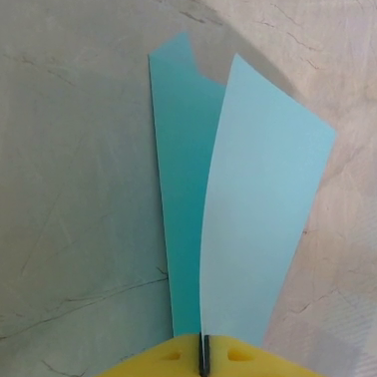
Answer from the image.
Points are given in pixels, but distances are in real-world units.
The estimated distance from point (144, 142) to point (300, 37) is 0.084 metres.
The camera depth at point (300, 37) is 0.153 metres.
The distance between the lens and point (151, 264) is 0.123 metres.
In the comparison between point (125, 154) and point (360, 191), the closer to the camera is point (125, 154).
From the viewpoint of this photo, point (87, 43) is 0.091 metres away.
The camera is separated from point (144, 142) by 0.110 metres.
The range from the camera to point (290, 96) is 0.158 metres.
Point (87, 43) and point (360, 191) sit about 0.203 metres from each other.
